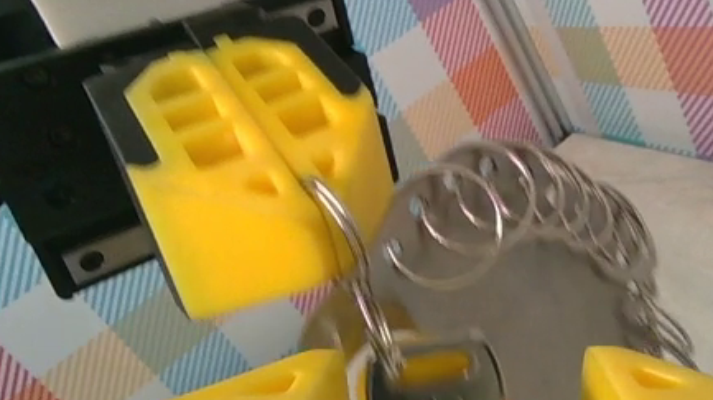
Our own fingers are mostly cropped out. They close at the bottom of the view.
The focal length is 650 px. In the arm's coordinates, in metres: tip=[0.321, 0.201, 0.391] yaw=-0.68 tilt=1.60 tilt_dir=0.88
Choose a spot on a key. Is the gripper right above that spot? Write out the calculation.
Key: at (435, 390)
Going straight down, the gripper lands: below the picture
Offset right in the picture ≈ -0.008 m
Offset up in the picture ≈ 0.009 m
Picture right, in the arm's axes = (cos(yaw), sin(yaw)) = (cos(-0.68), sin(-0.68)) = (0.778, -0.629)
Picture up, in the arm's axes = (-sin(yaw), cos(yaw)) = (0.629, 0.778)
Move = offset right × picture right + offset up × picture up = -0.008 × (0.778, -0.629) + 0.009 × (0.629, 0.778) = (-0.001, 0.012) m
Goal = tip + move = (0.321, 0.201) + (-0.001, 0.012) = (0.320, 0.213) m
Distance to move = √((-0.001)² + 0.012²) = 0.012 m
Lined up (within 0.02 m)? 0.012 < 0.02, so yes
